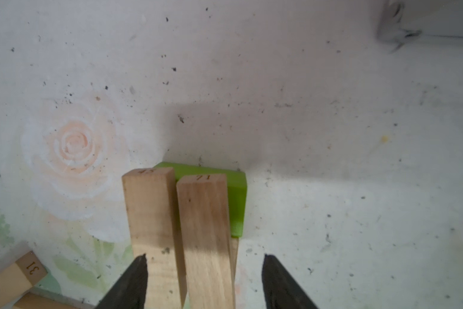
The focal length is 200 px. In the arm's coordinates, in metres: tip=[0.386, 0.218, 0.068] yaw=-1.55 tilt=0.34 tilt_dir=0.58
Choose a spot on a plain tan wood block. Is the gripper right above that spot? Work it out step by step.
Plain tan wood block: at (150, 192)
Going straight down, the gripper lands at: (207, 250)
Offset right in the image ~ -0.029 m
Offset up in the image ~ 0.029 m
Image right, in the arm's axes = (cos(yaw), sin(yaw)) = (cos(-1.55), sin(-1.55)) = (0.021, -1.000)
Image up, in the arm's axes = (-sin(yaw), cos(yaw)) = (1.000, 0.021)
Move = offset right * image right + offset up * image up = -0.029 * (0.021, -1.000) + 0.029 * (1.000, 0.021) = (0.028, 0.030) m
New position = tip + move = (0.386, 0.218) + (0.028, 0.030) = (0.414, 0.248) m
Distance to move = sqrt(0.028**2 + 0.030**2) = 0.041 m
Lined up (within 0.02 m)? 0.041 >= 0.02, so no
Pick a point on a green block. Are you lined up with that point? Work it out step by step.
Green block: at (237, 191)
Going straight down, the gripper lands at: (207, 250)
Offset right in the image ~ 0.016 m
Offset up in the image ~ 0.026 m
Image right, in the arm's axes = (cos(yaw), sin(yaw)) = (cos(-1.55), sin(-1.55)) = (0.021, -1.000)
Image up, in the arm's axes = (-sin(yaw), cos(yaw)) = (1.000, 0.021)
Move = offset right * image right + offset up * image up = 0.016 * (0.021, -1.000) + 0.026 * (1.000, 0.021) = (0.026, -0.015) m
New position = tip + move = (0.386, 0.218) + (0.026, -0.015) = (0.412, 0.203) m
Distance to move = sqrt(0.026**2 + (-0.015)**2) = 0.030 m
Lined up (within 0.02 m)? 0.030 >= 0.02, so no
